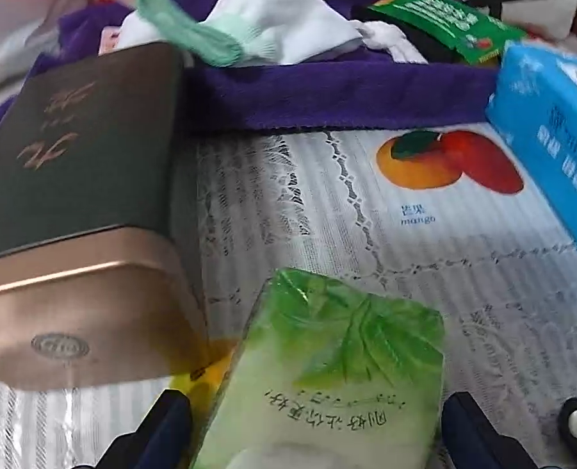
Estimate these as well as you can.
> What is the depth value of the spot at column 474, row 44 in centimetres?
21.6
> At what distance from the camera does the spot at column 503, row 381 appear in centimetres?
11.7
> Who is nearer to the camera, the spot at column 121, row 203 or the spot at column 114, row 25?
spot at column 121, row 203
> Which one is closer up, the spot at column 528, row 448 or the spot at column 1, row 303?
spot at column 1, row 303
> Guess how far the spot at column 150, row 116 is from the lens. Give it in centimetres.
11.1
> The spot at column 528, row 448 from the spot at column 121, row 203, distance in centimetres?
14.3
